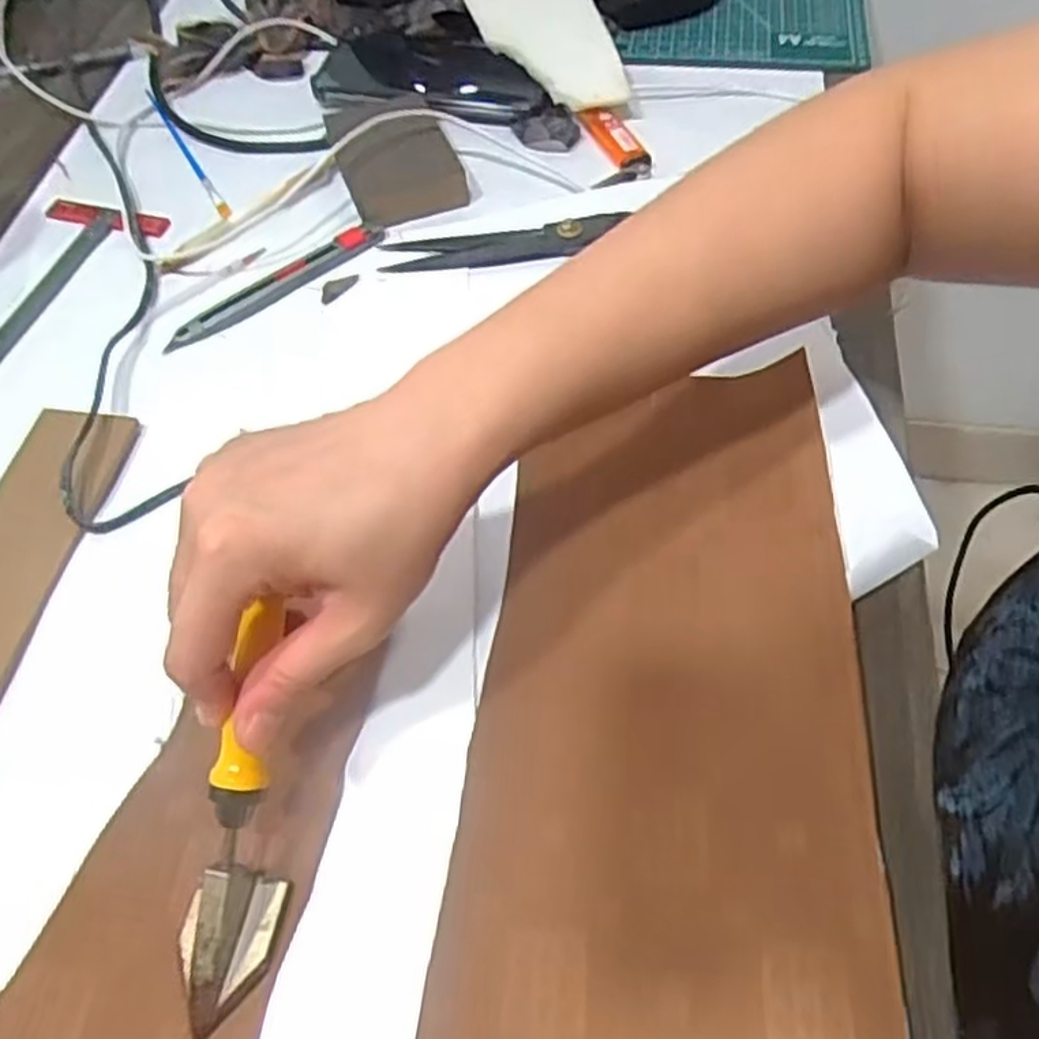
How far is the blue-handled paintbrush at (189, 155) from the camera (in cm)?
62.0
